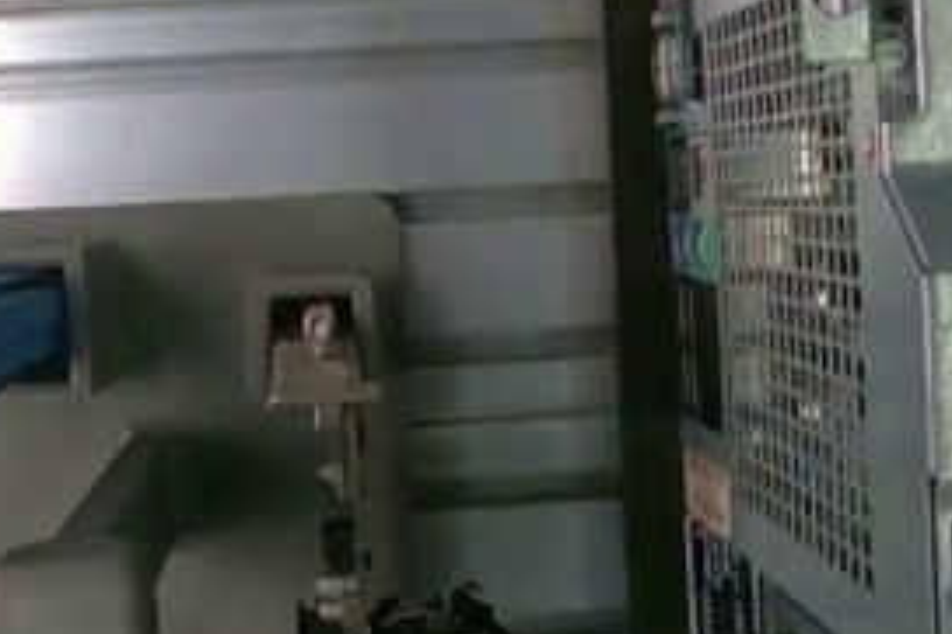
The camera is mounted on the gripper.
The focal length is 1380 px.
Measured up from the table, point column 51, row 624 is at 0.145 m.
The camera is 0.377 m above the table.
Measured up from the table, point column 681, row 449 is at 0.018 m.
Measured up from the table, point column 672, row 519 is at 0.015 m.
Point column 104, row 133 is 0.000 m above the table.
